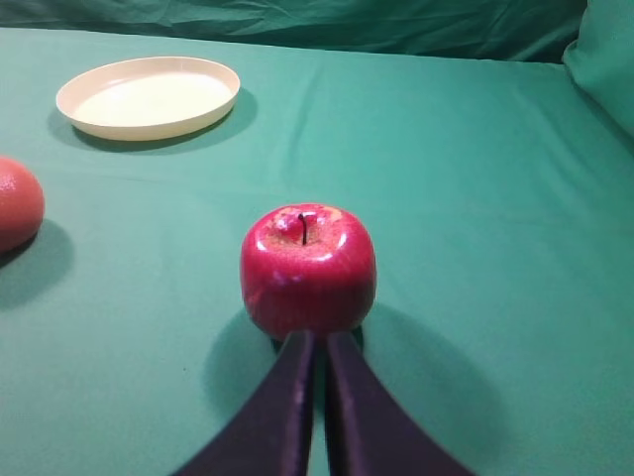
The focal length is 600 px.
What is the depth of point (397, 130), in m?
0.531
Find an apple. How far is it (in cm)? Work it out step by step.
Pixel: (307, 257)
Edge pixels: (241, 276), (374, 264)
Size in the image = √((374 − 241)² + (276 − 264)²) = 134 px
Real size ≈ 5.8 cm
Depth = focal length × real size ÷ size in the image = 600 × 5.8 ÷ 134 = 26.0 cm
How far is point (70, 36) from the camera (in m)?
0.744
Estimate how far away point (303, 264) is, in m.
0.243
